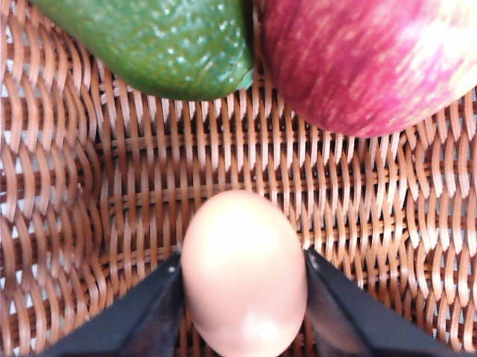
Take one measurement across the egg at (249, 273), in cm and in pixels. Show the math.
True size ≈ 3.8 cm
Edge pixels: (182, 277), (304, 270)
Size in pixels = sqrt((304 - 182)^2 + (277 - 270)^2) = 122 px
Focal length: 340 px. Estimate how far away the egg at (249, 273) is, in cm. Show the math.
Distance from the camera = focal length * true size / size in pixels = 340 * 3.8 / 122 = 10.6 cm
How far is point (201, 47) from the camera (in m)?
0.096
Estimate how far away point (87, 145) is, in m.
0.129
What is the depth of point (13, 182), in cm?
10.1
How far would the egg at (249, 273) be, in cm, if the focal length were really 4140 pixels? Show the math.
Distance from the camera = focal length * true size / size in pixels = 4140 * 3.8 / 122 = 129.0 cm
